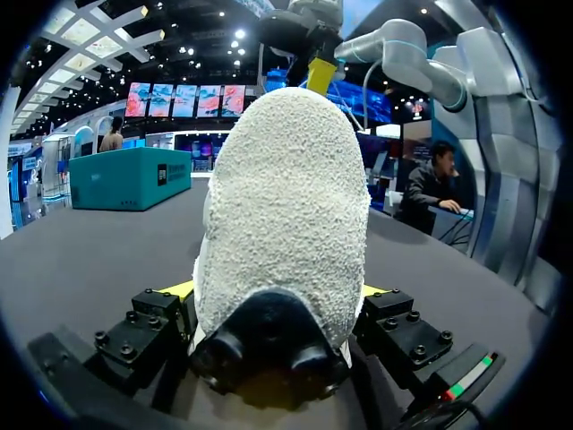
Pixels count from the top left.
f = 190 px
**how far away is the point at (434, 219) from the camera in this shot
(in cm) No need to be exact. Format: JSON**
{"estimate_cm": 93}

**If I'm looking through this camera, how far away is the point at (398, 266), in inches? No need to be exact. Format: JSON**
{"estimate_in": 8}

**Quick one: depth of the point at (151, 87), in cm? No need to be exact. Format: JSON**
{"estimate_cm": 361}

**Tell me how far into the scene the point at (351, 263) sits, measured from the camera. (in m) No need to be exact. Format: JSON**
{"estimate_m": 0.06}

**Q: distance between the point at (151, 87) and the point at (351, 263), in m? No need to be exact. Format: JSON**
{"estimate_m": 6.38}

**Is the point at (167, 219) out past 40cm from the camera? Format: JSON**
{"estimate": false}

